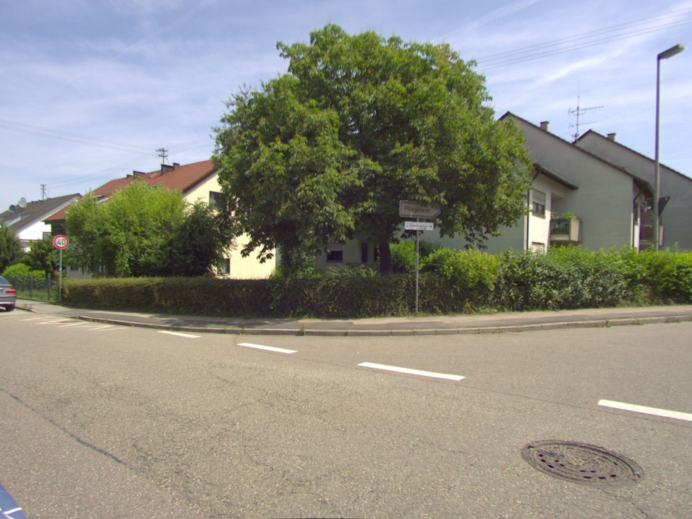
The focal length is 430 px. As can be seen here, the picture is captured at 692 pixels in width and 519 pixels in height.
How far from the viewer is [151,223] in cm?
2534

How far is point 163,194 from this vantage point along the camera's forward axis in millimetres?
27316

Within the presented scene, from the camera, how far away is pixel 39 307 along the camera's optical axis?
17803mm

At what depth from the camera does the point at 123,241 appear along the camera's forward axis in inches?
971

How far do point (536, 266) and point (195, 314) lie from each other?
10251 millimetres

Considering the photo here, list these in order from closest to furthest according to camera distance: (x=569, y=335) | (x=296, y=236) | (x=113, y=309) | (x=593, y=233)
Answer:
(x=569, y=335), (x=296, y=236), (x=113, y=309), (x=593, y=233)

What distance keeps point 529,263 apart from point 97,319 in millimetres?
13123

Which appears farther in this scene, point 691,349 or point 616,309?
point 616,309

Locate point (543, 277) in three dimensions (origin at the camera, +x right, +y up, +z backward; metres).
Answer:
(5.70, -0.50, -12.88)

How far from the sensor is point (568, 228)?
25.3 meters

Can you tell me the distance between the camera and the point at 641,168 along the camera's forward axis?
32.5 m

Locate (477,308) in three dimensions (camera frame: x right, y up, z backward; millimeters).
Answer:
(3622, -1329, -12217)

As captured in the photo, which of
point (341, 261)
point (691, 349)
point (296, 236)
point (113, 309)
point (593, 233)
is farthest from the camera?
point (341, 261)

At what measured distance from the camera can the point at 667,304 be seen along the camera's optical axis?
14562 millimetres

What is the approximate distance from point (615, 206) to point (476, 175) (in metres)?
18.8

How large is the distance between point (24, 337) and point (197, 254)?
708 inches

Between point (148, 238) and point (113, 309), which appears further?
point (148, 238)

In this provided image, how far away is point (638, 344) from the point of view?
837cm

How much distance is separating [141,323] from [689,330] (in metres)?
13.5

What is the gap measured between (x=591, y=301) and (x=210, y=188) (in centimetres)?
2837

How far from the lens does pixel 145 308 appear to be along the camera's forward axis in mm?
14212

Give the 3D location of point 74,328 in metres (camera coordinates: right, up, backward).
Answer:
(-7.35, -1.81, -11.25)

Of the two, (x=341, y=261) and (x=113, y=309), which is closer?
(x=113, y=309)
